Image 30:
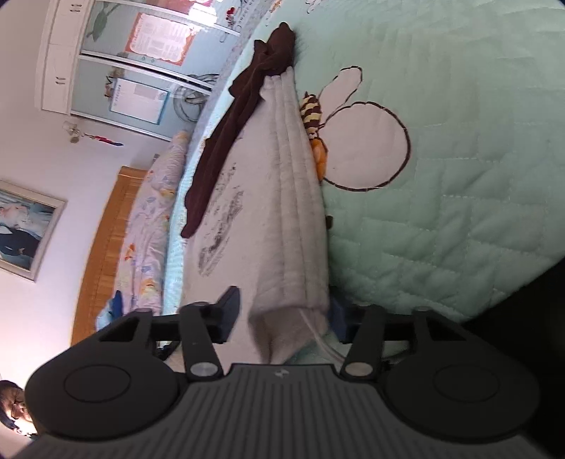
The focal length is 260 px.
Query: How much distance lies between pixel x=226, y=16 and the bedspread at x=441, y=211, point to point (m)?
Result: My estimate is 2.67 m.
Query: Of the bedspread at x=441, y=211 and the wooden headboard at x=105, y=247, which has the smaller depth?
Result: I'd say the bedspread.
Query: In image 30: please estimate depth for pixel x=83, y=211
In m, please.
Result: Around 1.66 m.
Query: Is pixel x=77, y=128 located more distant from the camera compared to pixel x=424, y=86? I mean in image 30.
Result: yes
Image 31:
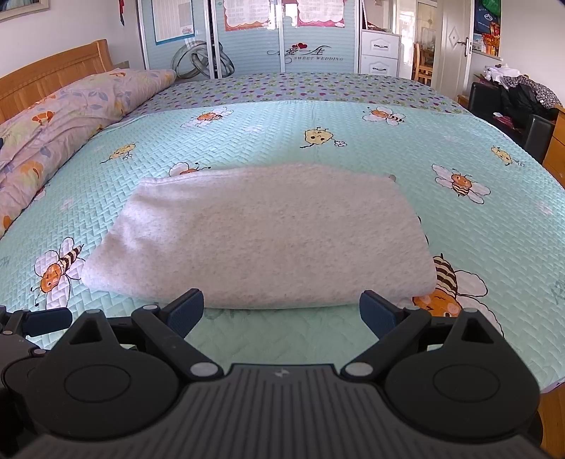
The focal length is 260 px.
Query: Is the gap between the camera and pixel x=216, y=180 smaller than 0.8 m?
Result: yes
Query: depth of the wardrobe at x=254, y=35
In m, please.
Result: About 1.96 m from the camera.
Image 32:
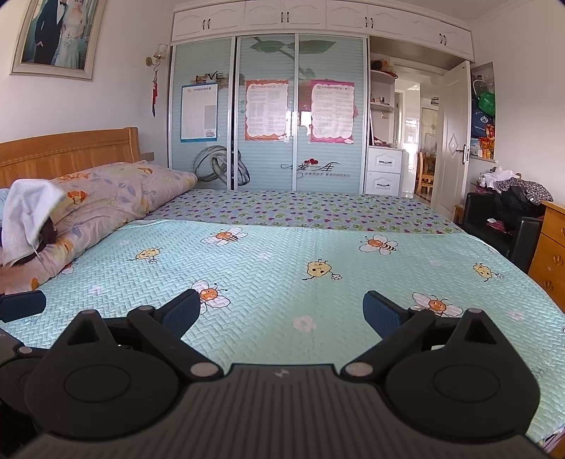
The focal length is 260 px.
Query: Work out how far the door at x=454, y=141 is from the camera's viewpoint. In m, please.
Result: It's 2.74 m away.
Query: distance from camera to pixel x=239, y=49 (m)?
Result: Around 2.26 m.
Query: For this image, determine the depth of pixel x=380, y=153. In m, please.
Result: The camera is 2.65 m from pixel x=380, y=153.
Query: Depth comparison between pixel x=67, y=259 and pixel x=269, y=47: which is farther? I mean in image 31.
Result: Pixel x=269, y=47, I'd say.
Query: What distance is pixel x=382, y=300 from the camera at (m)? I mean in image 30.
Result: Maybe 0.12 m.
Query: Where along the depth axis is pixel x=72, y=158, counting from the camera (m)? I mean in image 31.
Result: 0.67 m or so.
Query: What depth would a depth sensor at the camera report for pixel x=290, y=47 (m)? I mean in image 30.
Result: Around 0.28 m.
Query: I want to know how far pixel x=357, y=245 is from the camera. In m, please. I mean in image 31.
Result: Depth: 0.28 m.
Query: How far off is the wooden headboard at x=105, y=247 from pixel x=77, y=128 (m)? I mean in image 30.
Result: Around 1.67 m, point to point.
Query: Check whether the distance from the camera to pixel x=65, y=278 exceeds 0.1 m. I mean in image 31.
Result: yes
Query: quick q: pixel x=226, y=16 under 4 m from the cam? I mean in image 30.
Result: yes
